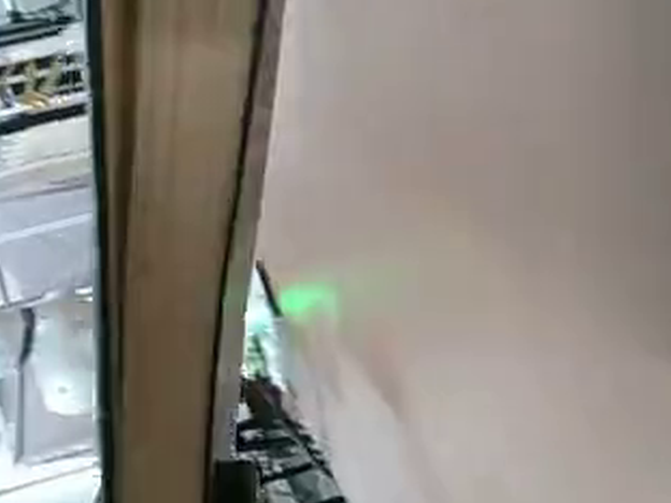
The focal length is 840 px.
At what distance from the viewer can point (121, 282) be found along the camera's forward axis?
95mm

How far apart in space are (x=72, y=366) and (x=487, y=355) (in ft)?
2.476

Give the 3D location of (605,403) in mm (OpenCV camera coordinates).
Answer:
(140, 79, 461)

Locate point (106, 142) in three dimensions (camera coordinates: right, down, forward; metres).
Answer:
(-0.025, -0.012, 0.088)

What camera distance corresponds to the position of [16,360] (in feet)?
3.926

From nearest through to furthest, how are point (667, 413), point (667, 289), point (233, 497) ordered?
point (233, 497) < point (667, 289) < point (667, 413)

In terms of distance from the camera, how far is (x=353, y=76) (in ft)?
2.319

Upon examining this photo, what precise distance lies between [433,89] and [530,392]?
8.03 inches

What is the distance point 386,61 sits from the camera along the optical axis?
0.626 m

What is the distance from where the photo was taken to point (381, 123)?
2.210 ft

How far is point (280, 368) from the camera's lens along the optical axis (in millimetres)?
1399

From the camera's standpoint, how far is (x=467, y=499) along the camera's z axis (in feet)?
2.358

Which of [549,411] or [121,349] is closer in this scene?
[121,349]

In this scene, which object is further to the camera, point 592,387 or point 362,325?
point 362,325

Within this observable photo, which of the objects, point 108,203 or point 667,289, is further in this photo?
point 667,289

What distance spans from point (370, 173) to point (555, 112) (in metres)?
0.314

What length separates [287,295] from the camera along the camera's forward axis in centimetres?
127.2

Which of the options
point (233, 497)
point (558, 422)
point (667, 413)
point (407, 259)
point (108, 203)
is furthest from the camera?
point (407, 259)

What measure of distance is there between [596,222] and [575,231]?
20mm

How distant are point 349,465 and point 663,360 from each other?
31.77 inches

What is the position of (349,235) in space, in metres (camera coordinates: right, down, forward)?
(0.012, -0.017, 0.854)

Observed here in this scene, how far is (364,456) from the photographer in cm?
104.3

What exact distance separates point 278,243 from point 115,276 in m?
1.136
